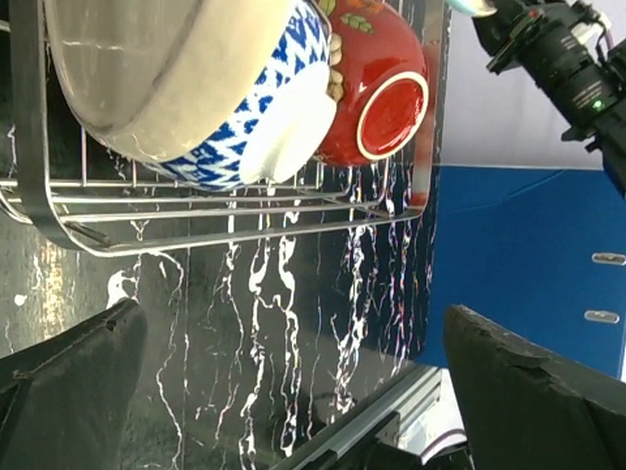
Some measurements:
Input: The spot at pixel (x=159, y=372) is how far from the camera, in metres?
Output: roughly 0.324 metres
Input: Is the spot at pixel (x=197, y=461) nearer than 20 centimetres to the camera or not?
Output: nope
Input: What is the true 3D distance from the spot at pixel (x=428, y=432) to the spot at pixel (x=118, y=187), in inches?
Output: roughly 29.1 inches
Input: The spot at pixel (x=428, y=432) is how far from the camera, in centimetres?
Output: roughly 85.2 centimetres
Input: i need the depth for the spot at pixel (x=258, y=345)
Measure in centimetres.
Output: roughly 41.5 centimetres
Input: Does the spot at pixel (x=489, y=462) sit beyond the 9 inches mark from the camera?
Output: nope
